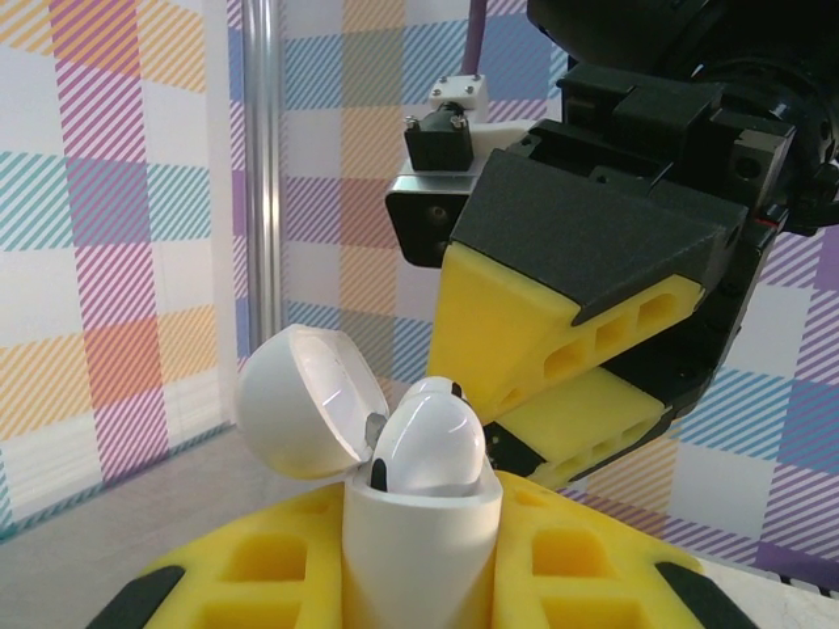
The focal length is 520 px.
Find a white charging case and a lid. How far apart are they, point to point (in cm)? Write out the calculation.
White charging case: at (420, 537), depth ≈ 5.8 cm
Lid: at (308, 400), depth ≈ 6.1 cm
Difference across the image ≈ 2.0 cm
Depth difference = 6.1 − 5.8 = 0.3 cm
Straight-line distance = √(difference across the image² + depth difference²) = √(2.0² + 0.3²) = 2.0 cm
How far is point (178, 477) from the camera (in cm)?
57.5
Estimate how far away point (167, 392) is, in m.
0.64
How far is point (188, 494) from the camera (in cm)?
54.4
